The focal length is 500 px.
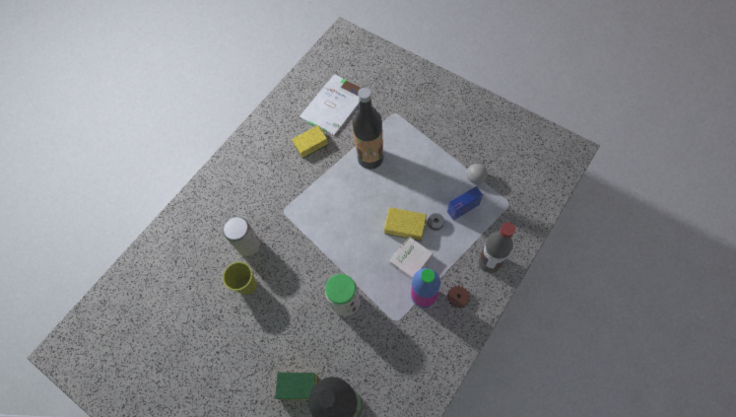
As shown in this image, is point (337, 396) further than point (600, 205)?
No

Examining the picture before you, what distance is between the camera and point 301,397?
1134mm

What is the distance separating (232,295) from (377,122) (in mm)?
578

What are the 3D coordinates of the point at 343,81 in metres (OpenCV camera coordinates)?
(-0.076, -0.393, 1.531)

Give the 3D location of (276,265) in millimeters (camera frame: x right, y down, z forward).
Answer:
(-241, 150, 1308)

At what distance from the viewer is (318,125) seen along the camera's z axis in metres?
1.469

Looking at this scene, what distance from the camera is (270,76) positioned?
7.649 feet

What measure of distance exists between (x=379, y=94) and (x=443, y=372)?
2.704ft

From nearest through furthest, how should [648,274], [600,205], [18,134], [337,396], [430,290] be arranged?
[337,396], [430,290], [648,274], [600,205], [18,134]

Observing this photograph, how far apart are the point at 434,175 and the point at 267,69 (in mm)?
1296

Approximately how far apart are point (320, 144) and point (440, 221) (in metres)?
0.410

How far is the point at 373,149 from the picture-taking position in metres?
1.314

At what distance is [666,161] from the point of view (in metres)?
2.044

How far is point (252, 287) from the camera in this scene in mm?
1250

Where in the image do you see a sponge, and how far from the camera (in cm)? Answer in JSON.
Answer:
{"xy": [310, 142], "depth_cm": 141.8}

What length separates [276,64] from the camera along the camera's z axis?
235.9cm

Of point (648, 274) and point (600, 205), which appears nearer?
point (648, 274)

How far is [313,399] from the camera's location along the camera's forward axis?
92.4 centimetres

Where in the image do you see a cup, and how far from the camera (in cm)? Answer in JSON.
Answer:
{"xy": [239, 278], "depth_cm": 128.6}

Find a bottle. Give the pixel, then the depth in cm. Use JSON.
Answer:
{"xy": [425, 288], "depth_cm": 111.5}
